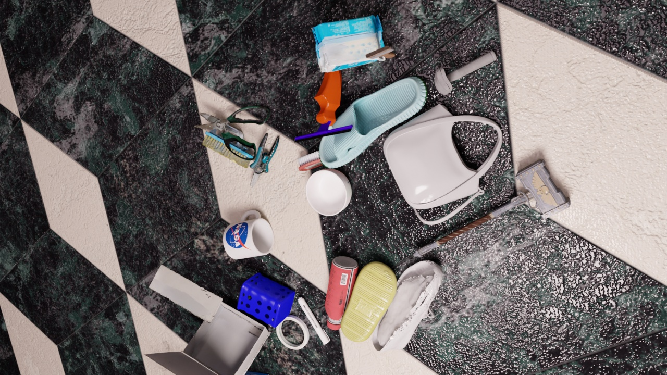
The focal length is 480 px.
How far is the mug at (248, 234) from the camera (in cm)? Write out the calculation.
Edges: (222, 237), (273, 237)
True size: about 12.8 cm
Size in pixels = 273 - 222 = 51 px
Distance = focal length * true size / size in pixels = 480 * 12.8 / 51 = 120.5 cm
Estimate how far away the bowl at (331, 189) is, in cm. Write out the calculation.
Edges: (328, 168), (328, 216)
True size: about 10.8 cm
Size in pixels = 216 - 168 = 48 px
Distance = focal length * true size / size in pixels = 480 * 10.8 / 48 = 108.0 cm
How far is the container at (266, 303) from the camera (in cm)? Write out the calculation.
Edges: (241, 288), (290, 312)
True size: about 14.0 cm
Size in pixels = sqrt((290 - 241)^2 + (312 - 288)^2) = 55 px
Distance = focal length * true size / size in pixels = 480 * 14.0 / 55 = 122.2 cm
